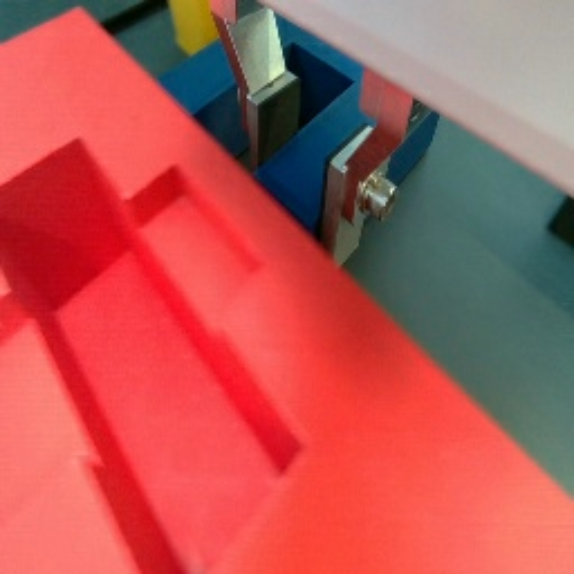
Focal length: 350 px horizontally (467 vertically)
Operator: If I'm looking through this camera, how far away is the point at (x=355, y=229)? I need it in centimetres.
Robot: 14.9
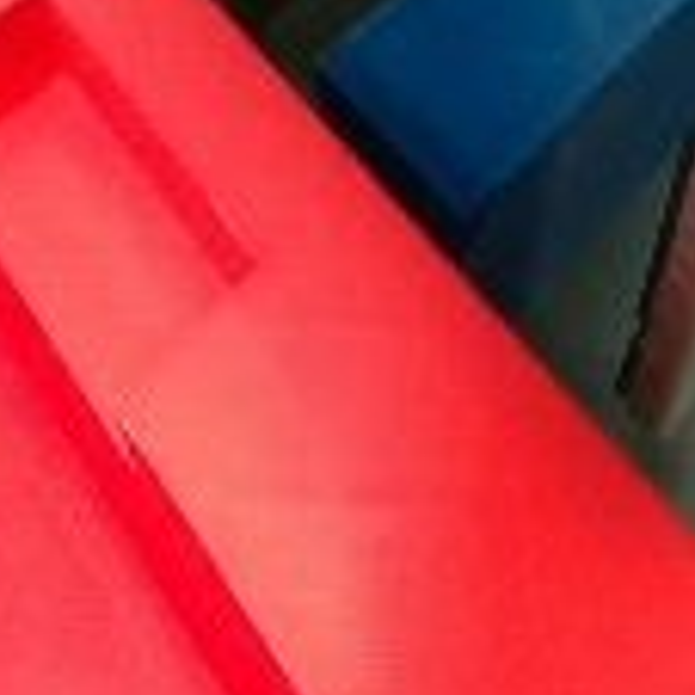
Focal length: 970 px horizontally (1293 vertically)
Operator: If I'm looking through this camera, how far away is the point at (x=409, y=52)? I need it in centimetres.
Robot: 13.7
